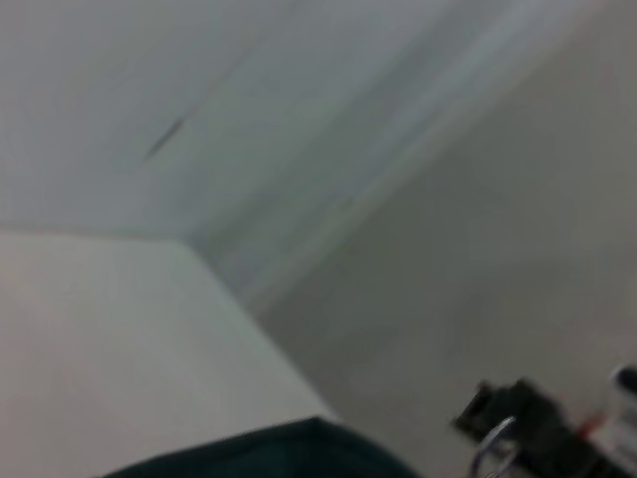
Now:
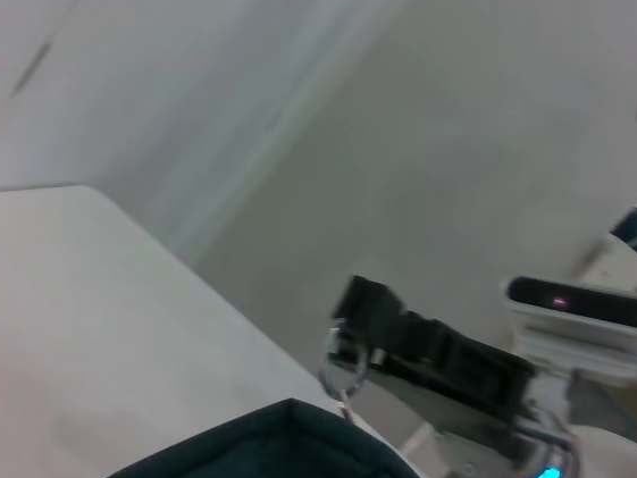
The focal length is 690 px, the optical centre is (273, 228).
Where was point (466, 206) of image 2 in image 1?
[532, 298]
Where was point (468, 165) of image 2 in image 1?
[539, 258]
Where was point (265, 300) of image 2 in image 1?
[318, 358]
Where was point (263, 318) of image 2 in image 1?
[314, 375]
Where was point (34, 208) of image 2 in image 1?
[145, 239]
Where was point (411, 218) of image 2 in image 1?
[475, 301]
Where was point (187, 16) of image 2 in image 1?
[306, 91]
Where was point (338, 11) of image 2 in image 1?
[435, 98]
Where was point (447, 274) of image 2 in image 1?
[504, 363]
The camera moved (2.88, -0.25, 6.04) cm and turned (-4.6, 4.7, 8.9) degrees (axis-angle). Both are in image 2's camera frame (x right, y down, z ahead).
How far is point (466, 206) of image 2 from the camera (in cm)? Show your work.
Match in image 1: (532, 298)
Lens distortion: small
Without the rotation = (532, 298) rotated by (4.6, -4.7, -8.9) degrees = (472, 206)
Shift in x = 472 - 466 = 6 px, too small to triangulate
Estimated depth ≈ 154.4 cm
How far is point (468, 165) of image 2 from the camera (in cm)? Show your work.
Match in image 1: (539, 258)
Lens distortion: small
Without the rotation = (539, 258) rotated by (4.6, -4.7, -8.9) degrees = (474, 167)
Shift in x = 474 - 468 = 6 px, too small to triangulate
Estimated depth ≈ 152.4 cm
